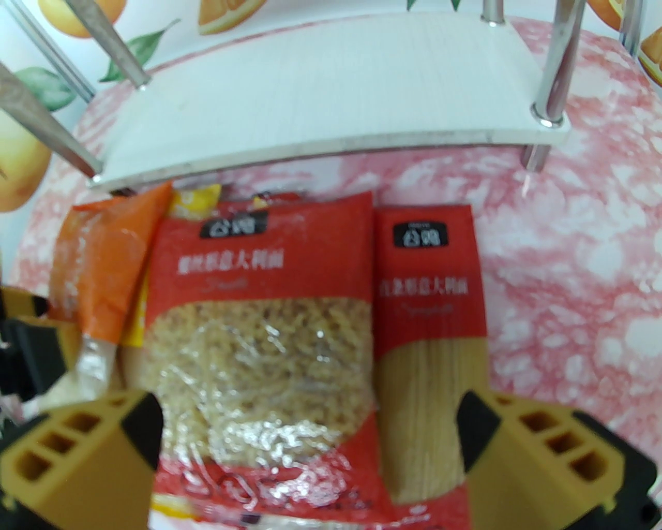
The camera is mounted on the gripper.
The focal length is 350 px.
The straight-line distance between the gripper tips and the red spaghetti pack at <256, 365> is 106mm.
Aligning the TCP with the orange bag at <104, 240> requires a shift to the left.
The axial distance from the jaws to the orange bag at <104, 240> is 166mm.
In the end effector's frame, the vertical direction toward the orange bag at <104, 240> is down.
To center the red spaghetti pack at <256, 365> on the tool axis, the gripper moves 33mm left and 60mm down.
